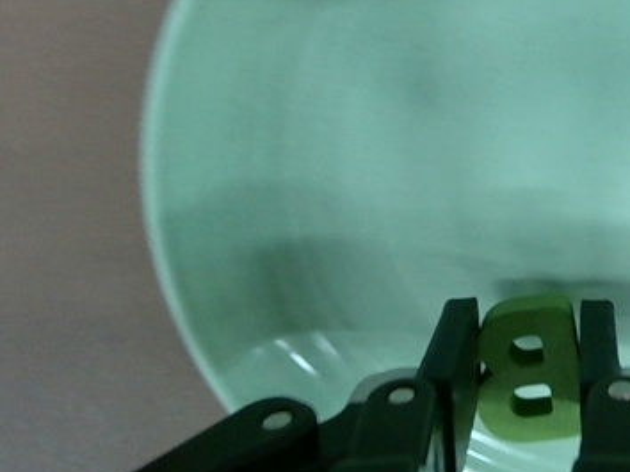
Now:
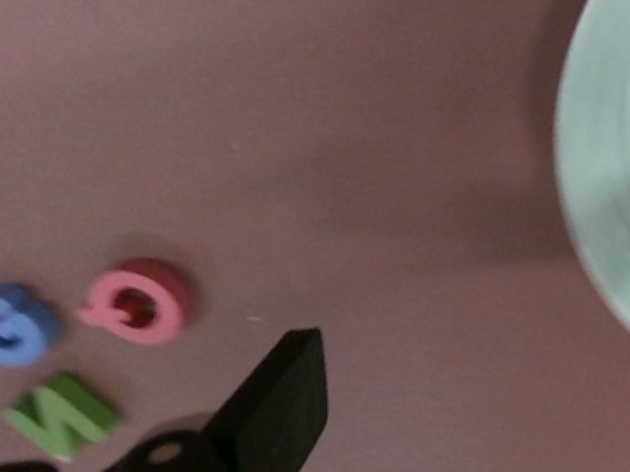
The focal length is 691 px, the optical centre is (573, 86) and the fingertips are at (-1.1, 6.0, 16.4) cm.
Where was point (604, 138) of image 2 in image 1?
[249, 134]
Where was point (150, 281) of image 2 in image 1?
out of view
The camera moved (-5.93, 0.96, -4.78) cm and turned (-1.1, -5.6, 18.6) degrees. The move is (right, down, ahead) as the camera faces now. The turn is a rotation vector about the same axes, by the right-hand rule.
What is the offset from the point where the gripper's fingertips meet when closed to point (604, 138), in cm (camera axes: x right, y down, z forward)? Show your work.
Match in image 1: (249, 134)
Lens distortion: small
Corrected for the turn = (249, 134) rotated by (1.1, 5.6, -18.6) degrees = (356, 206)
Disparity in x = 356 - 604 = -248 px
Pixels from centre = 356 - 573 = -217 px
Depth = (focal length × move right - pixels from centre × move ahead) / disparity = (691 × (-5.93) - (-217) × (-4.78)) / (-248) = (-4097.63 - 1037.26) / (-248) = -5134.89 / (-248) = 20.7 cm
Right of the camera = (x - centre x) × depth / focal length = (604 - 573) × 20.7 / 691 = 0.9 cm
Down from the camera = (y - centre y) × depth / focal length = (138 - 86) × 20.7 / 691 = 1.6 cm
Offset = (right, down, depth) - fingertips = (0.9, 1.6, 20.7) - (-1.1, 6.0, 16.4) = (2.0, -4.4, 4.3) cm
Is that point where the fingertips would close? no
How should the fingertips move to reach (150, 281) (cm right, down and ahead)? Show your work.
Match in image 1: out of view, so can't triangulate
Estimated depth ≈ 24.0 cm
Right of the camera ≈ -14.9 cm
Down from the camera ≈ 6.8 cm
Offset = (right, down, depth) - fingertips = (-14.9, 6.8, 24.0) - (-1.1, 6.0, 16.4) = (-13.8, 0.8, 7.6) cm
Is that point where the fingertips would close? no
